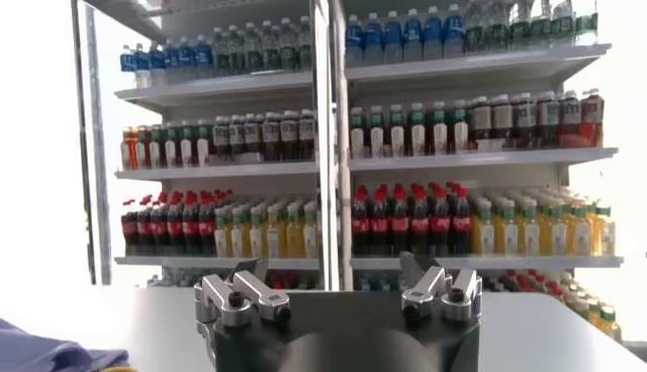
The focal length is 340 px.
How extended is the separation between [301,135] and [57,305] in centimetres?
86.8

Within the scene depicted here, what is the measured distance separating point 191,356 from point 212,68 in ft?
3.853

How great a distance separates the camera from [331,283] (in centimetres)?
111.3

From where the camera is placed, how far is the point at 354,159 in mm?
1212

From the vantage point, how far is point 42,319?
627 millimetres

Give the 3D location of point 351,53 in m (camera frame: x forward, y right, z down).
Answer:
(1.150, 0.083, -0.471)

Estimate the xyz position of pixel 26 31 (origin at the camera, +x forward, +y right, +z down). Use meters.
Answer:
(1.779, -1.601, -0.842)

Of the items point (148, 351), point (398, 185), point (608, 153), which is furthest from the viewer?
point (398, 185)

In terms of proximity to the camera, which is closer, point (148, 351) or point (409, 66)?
point (148, 351)

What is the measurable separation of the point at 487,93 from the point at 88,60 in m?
2.180

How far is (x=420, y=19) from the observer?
3.998ft

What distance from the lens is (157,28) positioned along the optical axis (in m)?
1.591

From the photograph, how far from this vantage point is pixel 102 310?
2.160ft

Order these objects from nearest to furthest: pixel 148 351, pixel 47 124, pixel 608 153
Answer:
pixel 148 351 < pixel 608 153 < pixel 47 124

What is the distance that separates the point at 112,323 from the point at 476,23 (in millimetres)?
1362

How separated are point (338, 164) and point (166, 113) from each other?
95.8 cm

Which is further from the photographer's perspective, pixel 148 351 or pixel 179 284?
pixel 179 284

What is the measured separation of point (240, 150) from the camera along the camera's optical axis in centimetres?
132.1

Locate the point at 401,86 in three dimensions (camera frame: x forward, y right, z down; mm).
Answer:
(1322, 295, -409)

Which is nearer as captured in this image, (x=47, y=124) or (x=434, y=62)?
(x=434, y=62)

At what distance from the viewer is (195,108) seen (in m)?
1.579

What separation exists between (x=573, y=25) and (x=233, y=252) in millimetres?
1435

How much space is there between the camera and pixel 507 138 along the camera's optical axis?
45.08 inches
